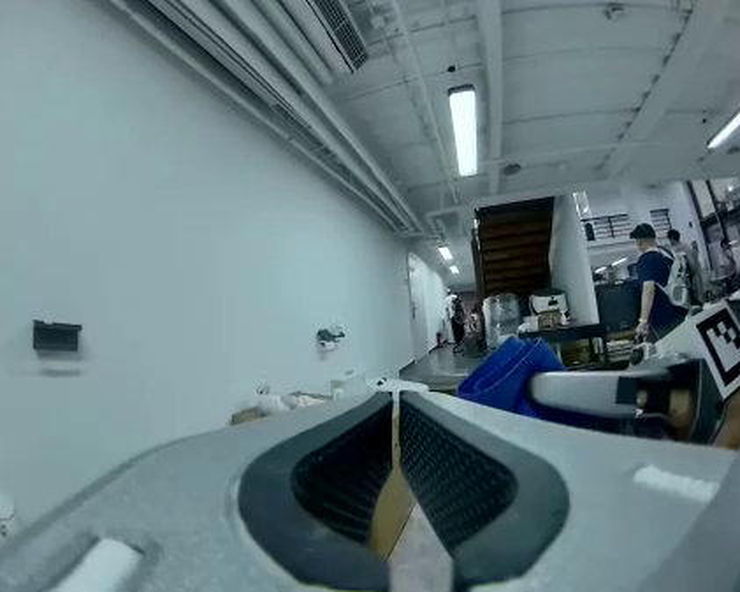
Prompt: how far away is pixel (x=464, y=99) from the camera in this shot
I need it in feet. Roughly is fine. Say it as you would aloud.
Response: Five feet

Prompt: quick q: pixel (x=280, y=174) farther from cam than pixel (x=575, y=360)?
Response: No

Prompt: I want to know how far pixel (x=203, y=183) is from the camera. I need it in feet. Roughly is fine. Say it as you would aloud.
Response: Four feet

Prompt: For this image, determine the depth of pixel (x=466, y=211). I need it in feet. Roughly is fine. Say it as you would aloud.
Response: Twelve feet

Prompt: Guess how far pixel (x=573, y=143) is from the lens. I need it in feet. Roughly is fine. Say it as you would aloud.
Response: Seven feet

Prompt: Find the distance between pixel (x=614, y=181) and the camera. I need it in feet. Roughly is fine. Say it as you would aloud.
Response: Eight feet

